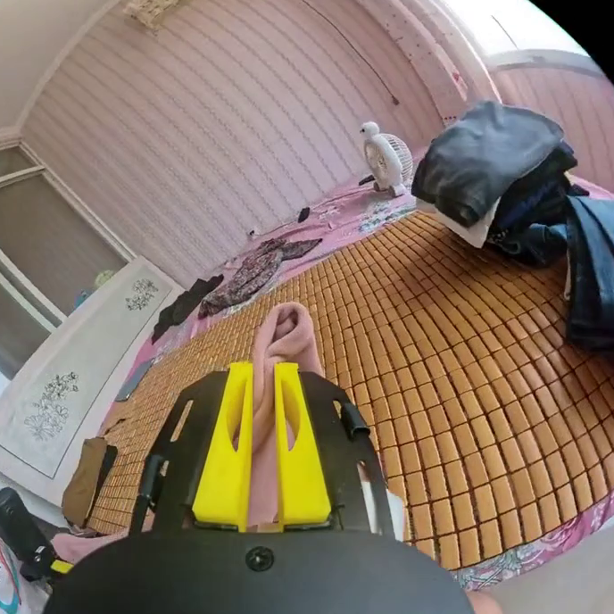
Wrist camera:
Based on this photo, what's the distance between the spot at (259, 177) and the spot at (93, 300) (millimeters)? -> 1383 mm
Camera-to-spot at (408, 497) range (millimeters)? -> 213 mm
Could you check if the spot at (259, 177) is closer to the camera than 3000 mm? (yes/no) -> yes
